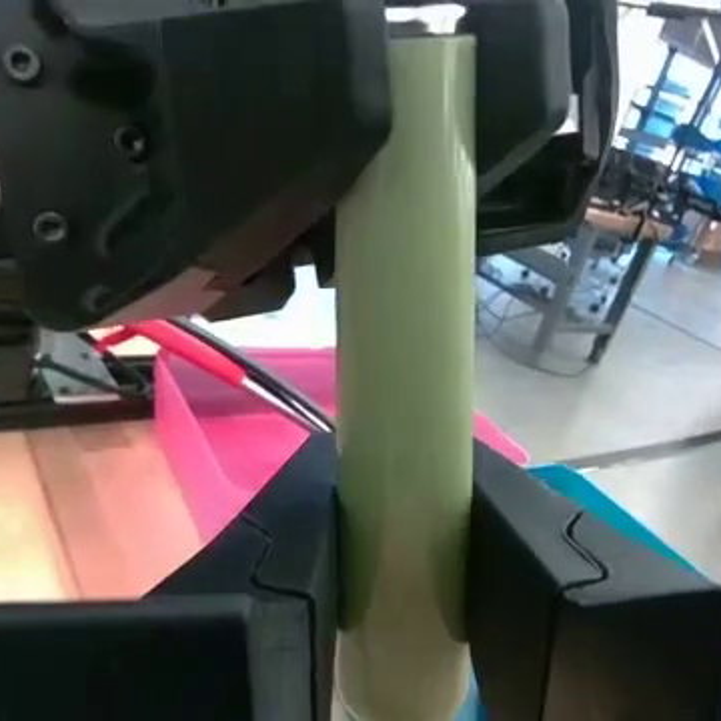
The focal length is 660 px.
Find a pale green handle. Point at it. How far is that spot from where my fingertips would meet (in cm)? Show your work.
Where the fingertips would meet: at (402, 466), depth ~ 10.9 cm
Pale green handle: at (403, 263), depth ~ 7.1 cm
Forward = object depth - fingertip depth = 7.1 - 10.9 = -3.8 cm
Right of the fingertips ~ -0.4 cm
Down from the fingertips ~ -2.8 cm
Total distance = sqrt(forward**2 + right**2 + down**2) = sqrt((-3.8)**2 + (-0.4)**2 + (-2.8)**2) = 4.7 cm
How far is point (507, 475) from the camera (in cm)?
8.6
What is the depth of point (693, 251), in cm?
545.2
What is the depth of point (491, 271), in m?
3.717
